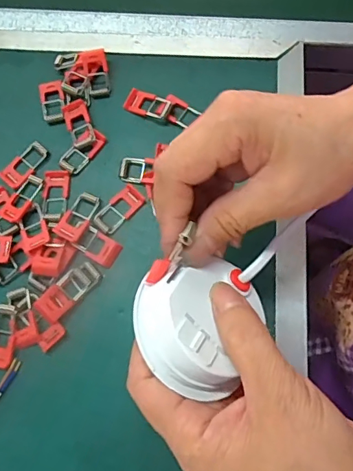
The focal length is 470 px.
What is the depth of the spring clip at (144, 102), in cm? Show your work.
Edge pixels: (126, 98), (167, 113)
Actual size ≈ 3.4 cm
Size in pixels = √((167 − 126)² + (113 − 98)²) = 44 px
Distance from the camera = focal length × actual size ÷ size in pixels = 470 × 3.4 ÷ 44 = 36.3 cm
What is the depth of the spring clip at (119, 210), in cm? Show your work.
Edge pixels: (98, 229), (138, 189)
Actual size ≈ 4.0 cm
Size in pixels = √((138 − 98)² + (229 − 189)²) = 57 px
Distance from the camera = focal length × actual size ÷ size in pixels = 470 × 4.0 ÷ 57 = 33.0 cm
